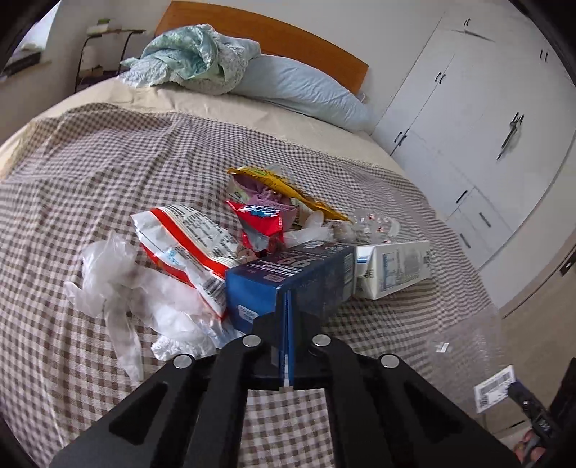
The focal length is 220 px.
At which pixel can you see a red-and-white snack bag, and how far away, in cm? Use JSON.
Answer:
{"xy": [183, 245], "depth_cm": 19.0}

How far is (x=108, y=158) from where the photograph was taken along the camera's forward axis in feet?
0.872

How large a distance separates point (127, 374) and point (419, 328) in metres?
0.413

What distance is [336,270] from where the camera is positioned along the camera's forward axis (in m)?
0.191

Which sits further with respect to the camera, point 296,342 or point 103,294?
point 103,294

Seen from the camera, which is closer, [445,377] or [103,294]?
[103,294]

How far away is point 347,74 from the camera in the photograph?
1422 millimetres

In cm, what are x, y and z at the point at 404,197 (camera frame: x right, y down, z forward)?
(47.4, -17.6, 77.4)

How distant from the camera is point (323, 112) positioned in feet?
3.505

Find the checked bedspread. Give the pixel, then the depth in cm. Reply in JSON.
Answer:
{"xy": [107, 162], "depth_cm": 25.7}

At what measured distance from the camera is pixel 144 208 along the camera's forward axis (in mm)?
241

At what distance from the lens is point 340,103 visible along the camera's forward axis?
104.4cm

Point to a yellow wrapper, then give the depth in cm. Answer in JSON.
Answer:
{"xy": [288, 187], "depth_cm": 30.7}

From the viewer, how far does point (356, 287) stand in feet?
0.865

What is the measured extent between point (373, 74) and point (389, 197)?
1687mm

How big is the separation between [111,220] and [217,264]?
0.517 feet

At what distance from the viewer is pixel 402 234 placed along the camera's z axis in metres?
0.537

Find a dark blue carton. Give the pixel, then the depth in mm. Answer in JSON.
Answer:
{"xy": [306, 270], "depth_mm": 162}

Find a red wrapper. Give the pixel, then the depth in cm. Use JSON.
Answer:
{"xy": [259, 219], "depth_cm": 22.5}

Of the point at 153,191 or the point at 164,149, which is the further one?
the point at 164,149

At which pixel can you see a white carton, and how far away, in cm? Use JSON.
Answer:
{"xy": [392, 268], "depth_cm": 27.6}

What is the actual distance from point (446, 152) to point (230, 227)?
1709 mm

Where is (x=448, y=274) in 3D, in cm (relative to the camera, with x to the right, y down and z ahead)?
(47.6, 9.4, 51.4)
